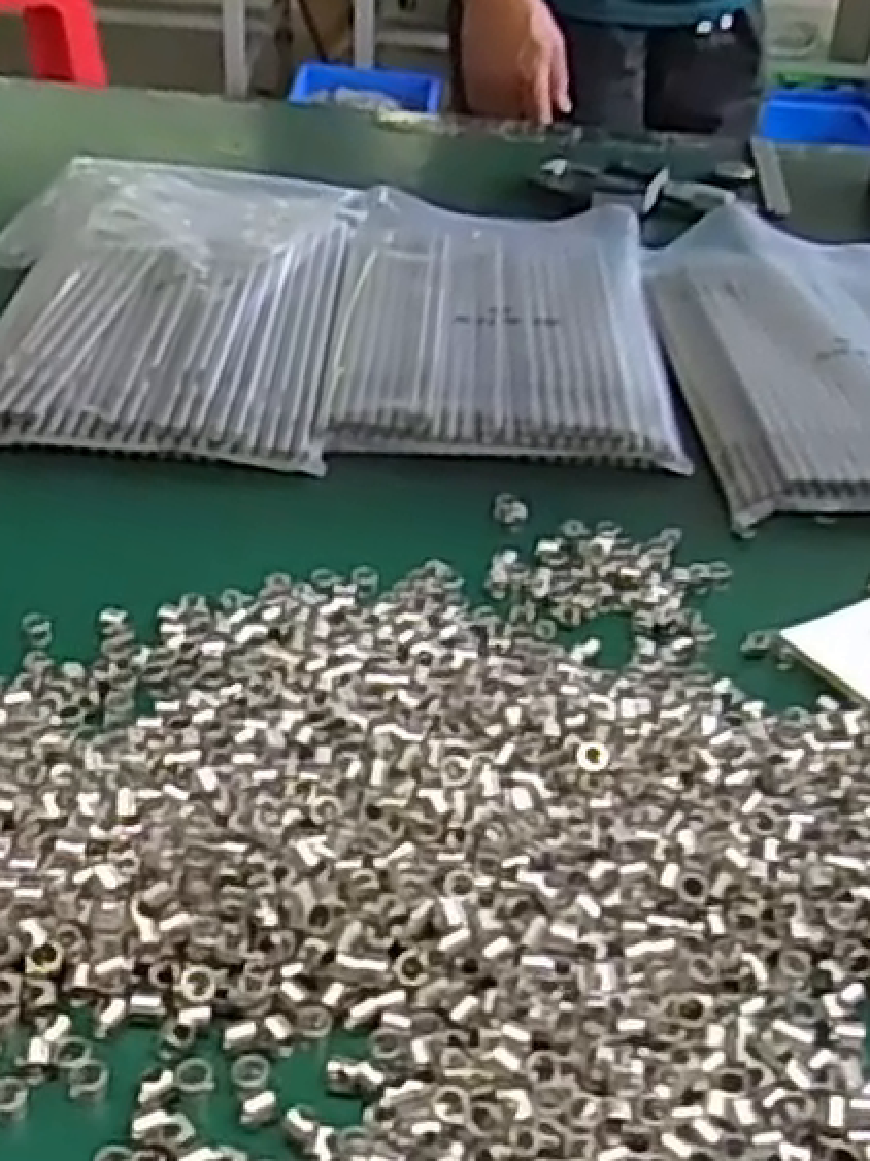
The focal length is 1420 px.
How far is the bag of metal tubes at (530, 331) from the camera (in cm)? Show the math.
Edge pixels: (327, 389), (672, 389)
Real span ≈ 20.4 cm
Span in the image = 672 - 327 = 345 px
Distance = focal length · real span / span in the image = 1420 · 20.4 / 345 = 84.0 cm
